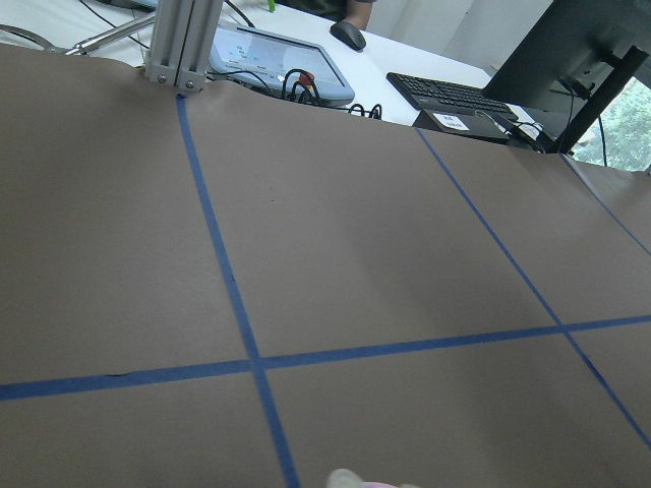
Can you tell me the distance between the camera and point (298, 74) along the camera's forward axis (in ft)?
2.463

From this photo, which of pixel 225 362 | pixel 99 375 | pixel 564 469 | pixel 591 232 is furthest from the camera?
pixel 591 232

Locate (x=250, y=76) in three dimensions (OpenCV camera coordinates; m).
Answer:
(-0.131, -0.296, 0.826)

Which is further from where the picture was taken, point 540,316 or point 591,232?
point 591,232

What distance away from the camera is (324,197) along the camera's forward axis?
1.789 ft

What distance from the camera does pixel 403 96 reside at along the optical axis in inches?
44.98

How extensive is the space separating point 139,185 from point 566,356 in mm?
486

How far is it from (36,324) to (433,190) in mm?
511

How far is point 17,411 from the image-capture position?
0.272m

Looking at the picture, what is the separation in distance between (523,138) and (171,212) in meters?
0.987

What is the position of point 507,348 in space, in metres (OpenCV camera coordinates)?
(0.191, 0.108, 0.497)

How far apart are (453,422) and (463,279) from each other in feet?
0.636

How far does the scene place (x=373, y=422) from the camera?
0.367 metres

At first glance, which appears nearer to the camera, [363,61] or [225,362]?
[225,362]

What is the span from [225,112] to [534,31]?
613 mm

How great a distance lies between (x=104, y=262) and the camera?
0.364 m

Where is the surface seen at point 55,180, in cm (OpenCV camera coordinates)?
(-22.9, -5.6, 39.9)

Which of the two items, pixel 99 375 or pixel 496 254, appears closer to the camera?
pixel 99 375

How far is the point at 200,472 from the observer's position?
11.44 inches

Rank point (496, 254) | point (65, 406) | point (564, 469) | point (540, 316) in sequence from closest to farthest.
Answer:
point (65, 406), point (564, 469), point (540, 316), point (496, 254)

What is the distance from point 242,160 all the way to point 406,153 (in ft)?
0.937

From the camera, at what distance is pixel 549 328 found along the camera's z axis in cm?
55.3

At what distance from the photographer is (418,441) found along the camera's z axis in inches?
14.62
